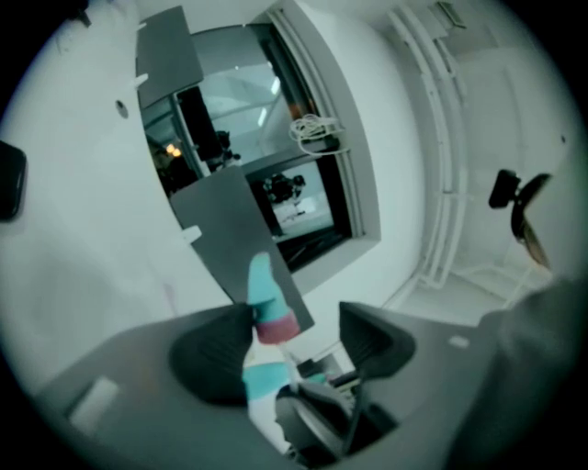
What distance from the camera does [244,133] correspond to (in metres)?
1.264

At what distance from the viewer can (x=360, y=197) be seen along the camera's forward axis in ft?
3.184

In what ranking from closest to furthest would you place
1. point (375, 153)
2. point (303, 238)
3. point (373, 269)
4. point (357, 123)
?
point (357, 123) → point (375, 153) → point (373, 269) → point (303, 238)

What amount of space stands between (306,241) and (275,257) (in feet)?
2.594

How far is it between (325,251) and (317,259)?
0.093 metres

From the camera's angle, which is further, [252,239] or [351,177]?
[351,177]

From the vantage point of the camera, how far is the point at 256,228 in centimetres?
42.9

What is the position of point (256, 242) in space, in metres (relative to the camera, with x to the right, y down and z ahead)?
(-0.126, 0.025, 0.440)

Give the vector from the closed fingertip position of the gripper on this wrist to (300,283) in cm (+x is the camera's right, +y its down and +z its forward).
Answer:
(2.9, 27.4, 80.1)

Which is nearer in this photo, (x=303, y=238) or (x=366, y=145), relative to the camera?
(x=366, y=145)

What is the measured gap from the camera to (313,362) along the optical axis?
692 millimetres

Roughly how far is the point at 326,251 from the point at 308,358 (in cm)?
118.8

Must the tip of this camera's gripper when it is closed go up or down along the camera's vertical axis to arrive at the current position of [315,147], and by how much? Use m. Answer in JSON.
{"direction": "up", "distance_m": 0.630}

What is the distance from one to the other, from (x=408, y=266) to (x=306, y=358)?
1650mm

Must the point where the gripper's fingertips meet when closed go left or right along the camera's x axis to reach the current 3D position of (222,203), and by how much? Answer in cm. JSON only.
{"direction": "left", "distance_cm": 22.3}

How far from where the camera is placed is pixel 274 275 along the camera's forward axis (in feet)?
1.595

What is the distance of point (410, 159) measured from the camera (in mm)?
934

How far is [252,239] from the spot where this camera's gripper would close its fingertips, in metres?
0.356

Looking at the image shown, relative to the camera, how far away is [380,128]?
0.711 metres

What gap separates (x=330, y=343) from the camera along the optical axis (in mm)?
1247

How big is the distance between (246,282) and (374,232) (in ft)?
3.253

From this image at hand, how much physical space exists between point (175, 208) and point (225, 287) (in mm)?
303

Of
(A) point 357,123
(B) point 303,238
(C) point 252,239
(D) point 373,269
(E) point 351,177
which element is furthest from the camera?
(B) point 303,238

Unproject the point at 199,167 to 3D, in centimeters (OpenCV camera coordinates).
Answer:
(-90.6, -64.4, 108.2)

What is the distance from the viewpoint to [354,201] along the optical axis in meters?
0.987

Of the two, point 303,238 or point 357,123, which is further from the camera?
point 303,238

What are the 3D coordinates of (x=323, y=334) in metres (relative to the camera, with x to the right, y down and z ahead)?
(0.261, 0.919, 1.103)
